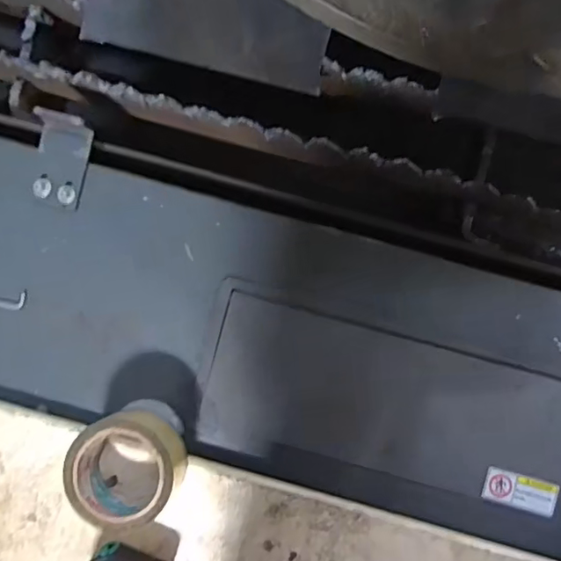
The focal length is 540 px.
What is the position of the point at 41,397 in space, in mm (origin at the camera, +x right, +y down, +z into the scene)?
(-243, 122, 567)

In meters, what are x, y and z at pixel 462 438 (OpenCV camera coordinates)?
(0.180, 0.156, 0.514)

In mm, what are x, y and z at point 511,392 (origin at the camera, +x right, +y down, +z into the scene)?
(229, 111, 515)

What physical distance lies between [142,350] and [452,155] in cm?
46.5

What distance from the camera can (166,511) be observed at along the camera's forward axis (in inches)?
20.57

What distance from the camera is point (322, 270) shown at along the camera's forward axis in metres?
0.54

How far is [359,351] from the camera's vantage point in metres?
0.54

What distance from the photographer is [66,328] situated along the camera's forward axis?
0.57m

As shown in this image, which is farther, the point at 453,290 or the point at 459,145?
the point at 459,145

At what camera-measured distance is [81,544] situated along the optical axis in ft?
1.75

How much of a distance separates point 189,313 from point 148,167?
15.2 centimetres

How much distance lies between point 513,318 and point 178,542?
1.297ft

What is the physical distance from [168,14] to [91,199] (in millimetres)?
192

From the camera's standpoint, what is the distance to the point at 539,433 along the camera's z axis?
1.668ft

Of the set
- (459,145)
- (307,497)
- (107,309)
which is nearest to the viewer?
(307,497)

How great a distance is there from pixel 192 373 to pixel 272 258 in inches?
5.54

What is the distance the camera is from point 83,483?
49.9 cm

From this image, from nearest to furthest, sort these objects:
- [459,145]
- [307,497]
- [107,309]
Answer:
[307,497]
[107,309]
[459,145]

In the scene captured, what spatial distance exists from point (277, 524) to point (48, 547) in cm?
22.9

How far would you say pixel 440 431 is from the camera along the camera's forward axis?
0.52 meters

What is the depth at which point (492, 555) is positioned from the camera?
0.49m

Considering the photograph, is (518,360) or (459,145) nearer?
(518,360)

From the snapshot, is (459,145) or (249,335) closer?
(249,335)
